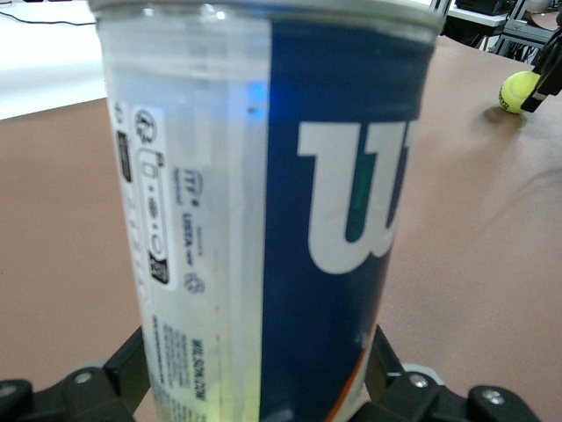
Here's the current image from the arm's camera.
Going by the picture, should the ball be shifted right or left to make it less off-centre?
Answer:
Left
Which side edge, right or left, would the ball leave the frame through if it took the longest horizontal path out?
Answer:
Left
